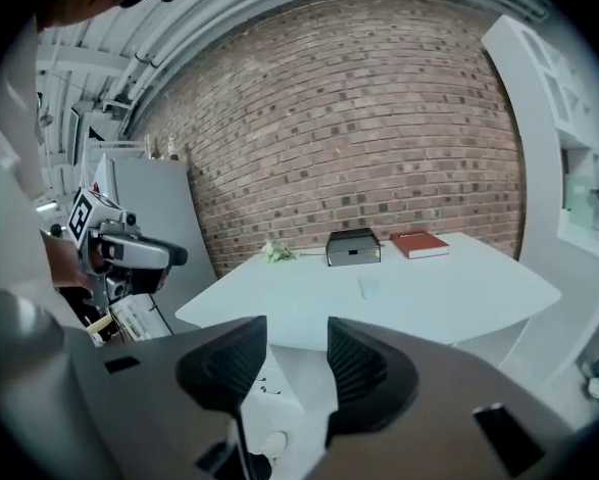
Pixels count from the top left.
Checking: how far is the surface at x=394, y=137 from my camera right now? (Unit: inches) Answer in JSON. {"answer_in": 23.0}
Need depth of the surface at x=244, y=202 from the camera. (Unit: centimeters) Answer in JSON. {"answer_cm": 91.1}
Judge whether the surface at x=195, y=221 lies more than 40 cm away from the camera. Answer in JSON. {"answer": true}
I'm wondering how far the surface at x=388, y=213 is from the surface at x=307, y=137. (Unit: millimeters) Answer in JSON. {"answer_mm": 557}
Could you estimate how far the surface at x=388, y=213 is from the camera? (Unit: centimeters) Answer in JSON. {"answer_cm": 69.7}
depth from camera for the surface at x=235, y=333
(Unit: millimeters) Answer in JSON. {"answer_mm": 64}
